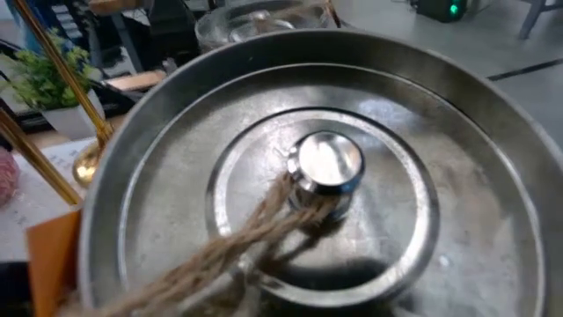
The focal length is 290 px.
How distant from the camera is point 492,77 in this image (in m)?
2.112

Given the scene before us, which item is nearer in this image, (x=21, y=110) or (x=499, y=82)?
(x=21, y=110)

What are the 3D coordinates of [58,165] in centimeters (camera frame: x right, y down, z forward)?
(-17.6, 0.7, 22.6)

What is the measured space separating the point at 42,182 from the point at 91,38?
1950 mm

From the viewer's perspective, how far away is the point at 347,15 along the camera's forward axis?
364.6cm

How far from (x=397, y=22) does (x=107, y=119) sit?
3.454m

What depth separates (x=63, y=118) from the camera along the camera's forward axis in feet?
1.602

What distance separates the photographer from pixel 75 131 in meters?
0.511

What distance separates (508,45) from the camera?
246.1 cm

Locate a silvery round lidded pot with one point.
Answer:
(299, 176)

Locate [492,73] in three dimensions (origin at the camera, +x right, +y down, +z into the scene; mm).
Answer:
(1607, -635, 2148)

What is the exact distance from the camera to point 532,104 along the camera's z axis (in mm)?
1808

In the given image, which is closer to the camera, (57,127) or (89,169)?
(89,169)

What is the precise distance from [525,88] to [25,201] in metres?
2.608

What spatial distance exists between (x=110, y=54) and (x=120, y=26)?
436mm

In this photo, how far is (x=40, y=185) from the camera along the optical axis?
209mm

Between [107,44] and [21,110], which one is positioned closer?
[21,110]

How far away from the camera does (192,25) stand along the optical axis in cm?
50.8
